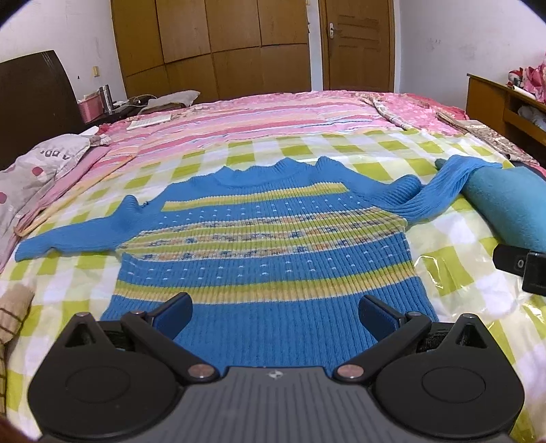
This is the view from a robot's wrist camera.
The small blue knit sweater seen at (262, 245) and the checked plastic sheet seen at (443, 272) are 8.4 inches apart.
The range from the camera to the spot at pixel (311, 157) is 18.0 inches.
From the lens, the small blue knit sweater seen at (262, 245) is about 11.4 inches away.
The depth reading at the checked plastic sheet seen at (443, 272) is 9.5 inches.
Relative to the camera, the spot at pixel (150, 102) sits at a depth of 52.1 inches.
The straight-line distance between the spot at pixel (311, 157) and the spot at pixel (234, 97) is 75.1 inches.
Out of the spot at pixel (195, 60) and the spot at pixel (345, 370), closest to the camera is the spot at pixel (345, 370).
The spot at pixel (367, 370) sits 2.4 inches from the camera.
